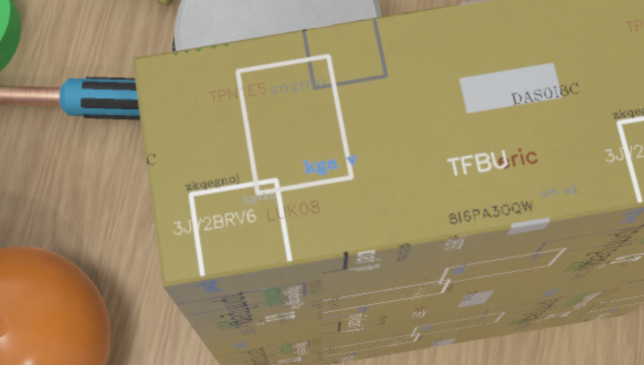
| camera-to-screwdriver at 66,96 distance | 0.461 m |
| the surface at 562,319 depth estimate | 0.430 m |
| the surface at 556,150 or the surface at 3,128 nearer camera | the surface at 556,150 |
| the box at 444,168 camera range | 0.257 m |
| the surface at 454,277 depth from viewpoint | 0.303 m |
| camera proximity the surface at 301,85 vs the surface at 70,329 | the surface at 301,85 |
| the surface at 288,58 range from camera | 0.265 m |
